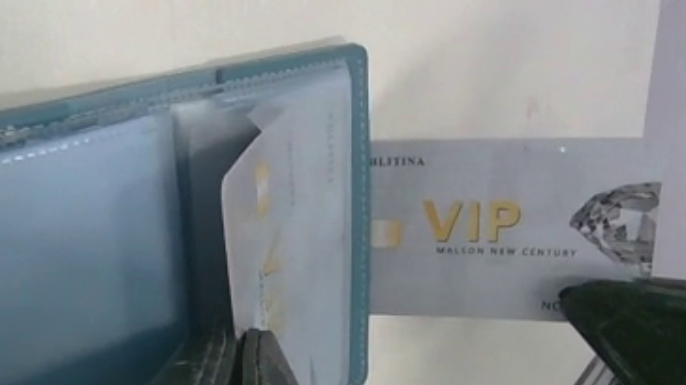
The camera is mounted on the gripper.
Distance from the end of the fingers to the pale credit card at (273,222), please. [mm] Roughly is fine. roughly 31 millimeters
